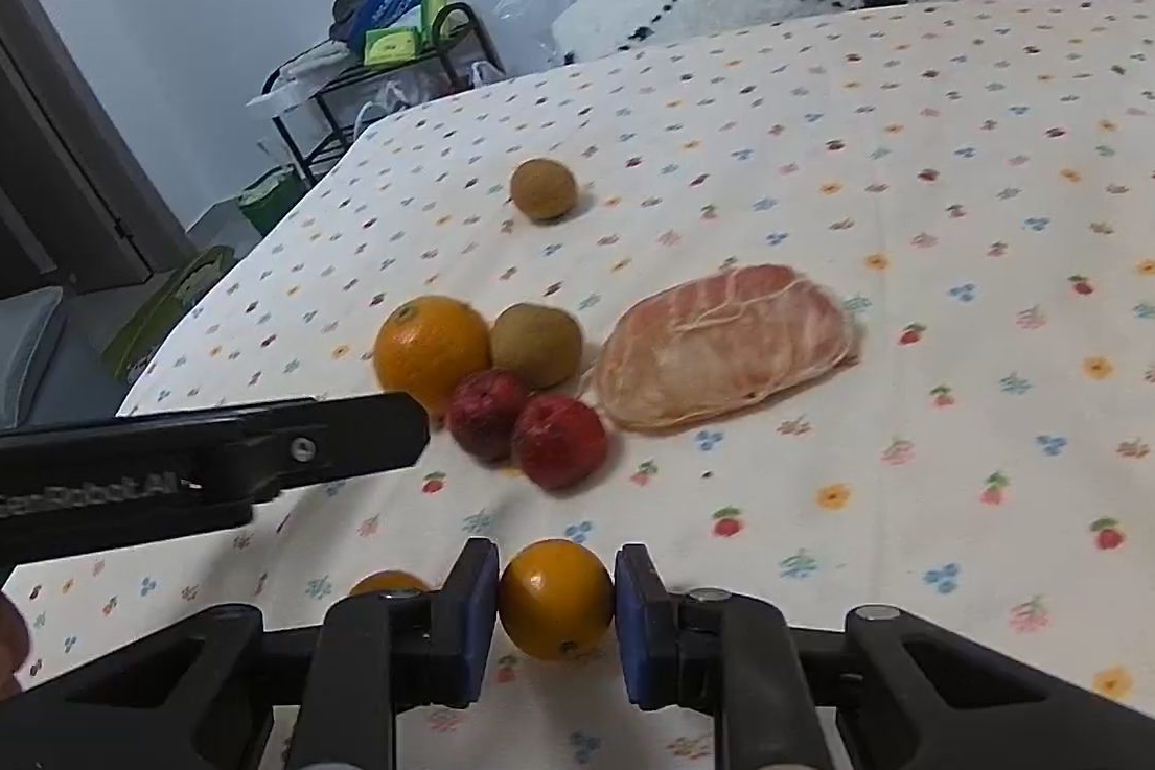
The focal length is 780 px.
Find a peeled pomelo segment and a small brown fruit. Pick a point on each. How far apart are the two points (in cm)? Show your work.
Peeled pomelo segment: pixel (710, 346), depth: about 20.5 cm
Small brown fruit: pixel (541, 185), depth: about 30.7 cm
Offset across the image: about 8.3 cm
Depth offset = 30.7 - 20.5 = 10.2 cm
Distance = sqrt(offset across the image^2 + depth offset^2) = sqrt(8.3^2 + 10.2^2) = 13.2 cm
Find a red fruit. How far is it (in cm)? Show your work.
Location: (559, 444)
Edges: (524, 473), (590, 407)
Span in pixels = sqrt((590 - 524)^2 + (473 - 407)^2) = 93 px
Physical span: about 2.4 cm
Depth = focal length * physical span / span in pixels = 780 * 2.4 / 93 = 20.1 cm
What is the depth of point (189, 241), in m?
2.640
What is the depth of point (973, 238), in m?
0.216
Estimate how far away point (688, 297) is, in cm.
21.1
